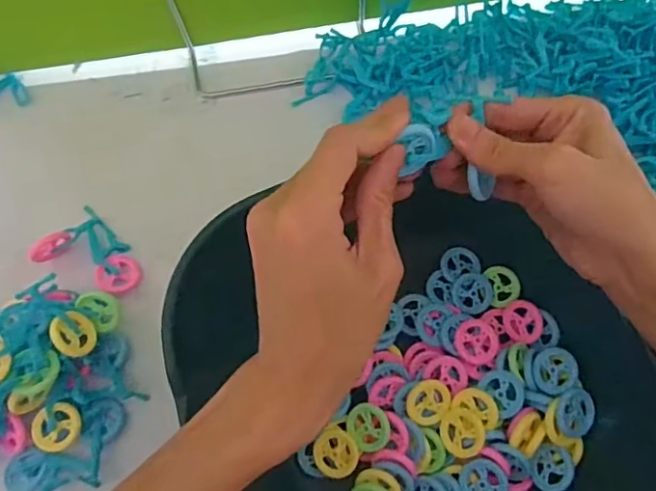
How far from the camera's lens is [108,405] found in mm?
387

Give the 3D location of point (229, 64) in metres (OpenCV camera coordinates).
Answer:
(-0.082, -0.154, 0.478)

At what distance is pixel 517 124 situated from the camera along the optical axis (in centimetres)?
27.7

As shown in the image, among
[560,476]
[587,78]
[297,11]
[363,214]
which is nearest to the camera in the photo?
[363,214]

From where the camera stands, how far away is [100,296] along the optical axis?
382 millimetres

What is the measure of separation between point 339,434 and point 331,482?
0.097ft

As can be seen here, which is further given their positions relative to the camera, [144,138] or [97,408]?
[144,138]

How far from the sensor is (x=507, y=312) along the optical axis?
0.38 m

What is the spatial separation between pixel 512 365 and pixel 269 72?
1.003 ft

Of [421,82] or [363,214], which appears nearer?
[363,214]

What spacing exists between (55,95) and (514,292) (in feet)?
1.29

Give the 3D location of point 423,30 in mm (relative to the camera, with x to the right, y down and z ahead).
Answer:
(82, -183, 465)

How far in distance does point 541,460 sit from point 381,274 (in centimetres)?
19.8

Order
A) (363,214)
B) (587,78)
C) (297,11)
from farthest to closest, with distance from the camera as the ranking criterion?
(297,11) → (587,78) → (363,214)

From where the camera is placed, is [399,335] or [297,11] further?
[297,11]

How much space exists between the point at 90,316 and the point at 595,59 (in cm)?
41.5

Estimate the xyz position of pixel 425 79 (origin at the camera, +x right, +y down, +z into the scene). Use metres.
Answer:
(0.081, -0.135, 0.446)

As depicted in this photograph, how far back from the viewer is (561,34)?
1.433ft

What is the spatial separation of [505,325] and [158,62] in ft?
1.16

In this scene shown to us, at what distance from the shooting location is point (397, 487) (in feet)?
1.14

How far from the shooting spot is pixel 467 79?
1.487 feet

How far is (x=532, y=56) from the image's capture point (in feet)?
1.44

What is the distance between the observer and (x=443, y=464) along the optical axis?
1.156 ft
